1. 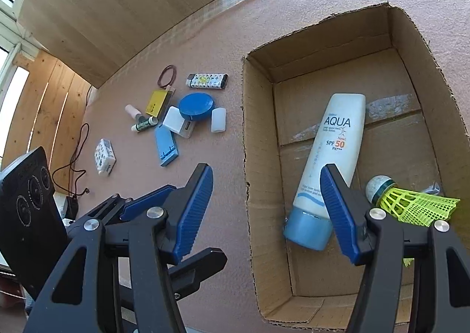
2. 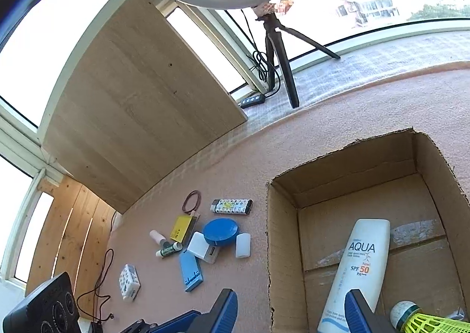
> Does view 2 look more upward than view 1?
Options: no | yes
yes
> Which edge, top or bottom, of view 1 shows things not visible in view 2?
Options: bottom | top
bottom
